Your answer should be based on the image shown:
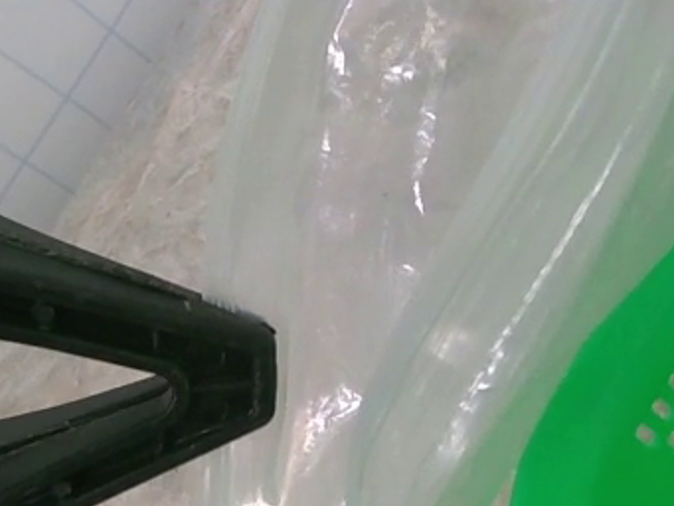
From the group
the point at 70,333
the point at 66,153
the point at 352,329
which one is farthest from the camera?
the point at 66,153

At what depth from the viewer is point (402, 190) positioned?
387mm

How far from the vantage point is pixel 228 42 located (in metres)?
0.590

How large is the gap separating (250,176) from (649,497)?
1.093 ft

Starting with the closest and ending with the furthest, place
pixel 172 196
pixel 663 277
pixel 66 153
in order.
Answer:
pixel 663 277 < pixel 172 196 < pixel 66 153

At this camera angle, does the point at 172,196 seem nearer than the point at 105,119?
Yes

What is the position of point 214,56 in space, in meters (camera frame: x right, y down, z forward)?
(-0.091, -0.145, 0.593)

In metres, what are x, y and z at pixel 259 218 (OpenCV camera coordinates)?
(-0.043, -0.019, 0.443)

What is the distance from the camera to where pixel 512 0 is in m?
0.410

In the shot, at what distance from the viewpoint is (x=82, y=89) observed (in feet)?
2.247

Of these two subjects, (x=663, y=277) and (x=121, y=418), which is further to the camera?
(x=663, y=277)

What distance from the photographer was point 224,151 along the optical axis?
0.516 metres

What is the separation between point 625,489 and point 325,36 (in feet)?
1.249

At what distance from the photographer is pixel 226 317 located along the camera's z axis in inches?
4.34

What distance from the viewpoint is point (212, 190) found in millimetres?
506

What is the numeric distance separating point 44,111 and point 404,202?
0.411 meters

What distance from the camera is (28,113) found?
25.96 inches

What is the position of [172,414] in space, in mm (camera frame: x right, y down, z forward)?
(-24, 23, 110)

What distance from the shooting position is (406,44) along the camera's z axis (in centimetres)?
44.6

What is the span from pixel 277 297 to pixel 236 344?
0.951 ft

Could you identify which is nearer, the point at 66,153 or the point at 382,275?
the point at 382,275

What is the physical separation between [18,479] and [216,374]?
3.0 centimetres

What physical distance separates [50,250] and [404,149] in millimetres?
310
